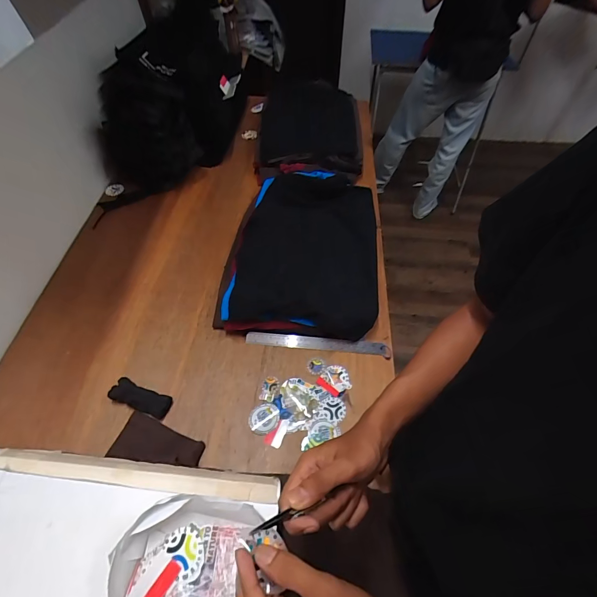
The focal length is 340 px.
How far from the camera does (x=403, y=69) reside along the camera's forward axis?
1989 mm

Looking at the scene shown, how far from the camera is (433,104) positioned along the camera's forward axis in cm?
174.4

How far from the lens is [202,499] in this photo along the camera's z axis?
0.44 metres

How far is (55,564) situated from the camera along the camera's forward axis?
443 millimetres

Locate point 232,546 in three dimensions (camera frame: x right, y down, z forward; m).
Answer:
(-0.086, 0.325, 0.447)

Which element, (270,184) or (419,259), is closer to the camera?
(270,184)

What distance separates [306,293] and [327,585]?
60.3 centimetres

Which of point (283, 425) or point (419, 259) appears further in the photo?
point (419, 259)

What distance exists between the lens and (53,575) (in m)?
0.44

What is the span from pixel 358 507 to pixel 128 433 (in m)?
0.53

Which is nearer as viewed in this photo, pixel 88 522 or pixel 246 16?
pixel 88 522

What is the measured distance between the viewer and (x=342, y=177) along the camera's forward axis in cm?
108.7

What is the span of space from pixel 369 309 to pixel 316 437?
0.30 metres

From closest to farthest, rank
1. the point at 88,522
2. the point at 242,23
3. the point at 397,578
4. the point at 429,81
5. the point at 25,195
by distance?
the point at 88,522
the point at 397,578
the point at 25,195
the point at 242,23
the point at 429,81

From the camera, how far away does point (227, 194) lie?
1136mm

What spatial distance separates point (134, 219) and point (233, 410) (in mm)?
658

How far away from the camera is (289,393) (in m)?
0.74

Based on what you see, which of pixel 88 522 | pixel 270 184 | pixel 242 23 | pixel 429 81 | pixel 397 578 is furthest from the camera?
pixel 429 81

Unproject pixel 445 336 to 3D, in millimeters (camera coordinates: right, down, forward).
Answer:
(191, 49, 444)

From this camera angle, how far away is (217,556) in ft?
1.44

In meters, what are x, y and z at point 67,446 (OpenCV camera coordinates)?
(-0.457, 0.293, 0.675)

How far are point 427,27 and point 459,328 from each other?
2358 mm

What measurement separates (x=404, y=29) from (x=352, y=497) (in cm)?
267.7
